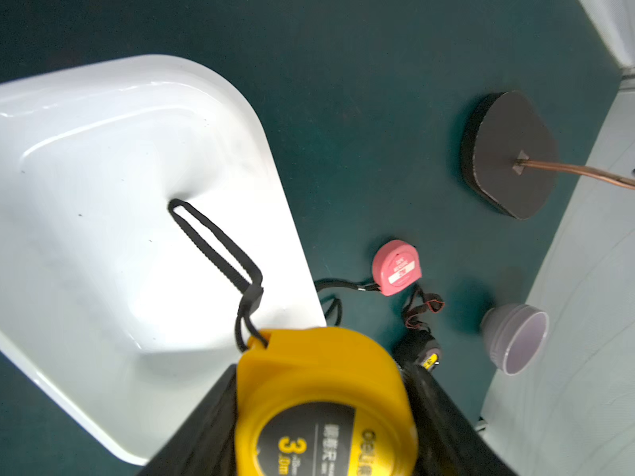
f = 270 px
> What's the range from the camera to the surface at column 379, row 369?
7.7 cm
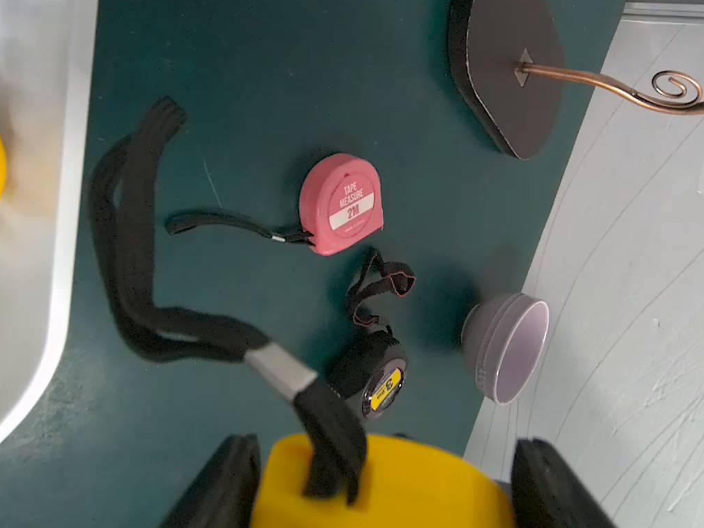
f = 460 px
> What's the range from the camera to the surface at column 460, row 481?
8.2 cm
